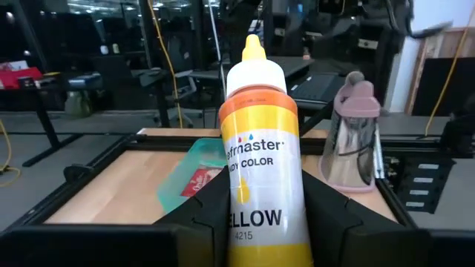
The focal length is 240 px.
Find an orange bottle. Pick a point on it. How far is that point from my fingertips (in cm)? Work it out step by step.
Where the fingertips would meet: at (262, 177), depth ≈ 11.0 cm
Orange bottle: at (269, 243), depth ≈ 7.4 cm
Ahead = object depth − fingertip depth = 7.4 − 11.0 = -3.6 cm
Right of the fingertips ≈ -0.1 cm
Down from the fingertips ≈ 1.4 cm
Distance = √(ahead² + right² + down²) = √((-3.6)² + (-0.1)² + 1.4²) = 3.9 cm
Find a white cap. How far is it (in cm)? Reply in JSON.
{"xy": [256, 71], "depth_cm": 9.8}
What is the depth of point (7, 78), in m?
2.14
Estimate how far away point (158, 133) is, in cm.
89.7
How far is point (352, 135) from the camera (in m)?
0.52
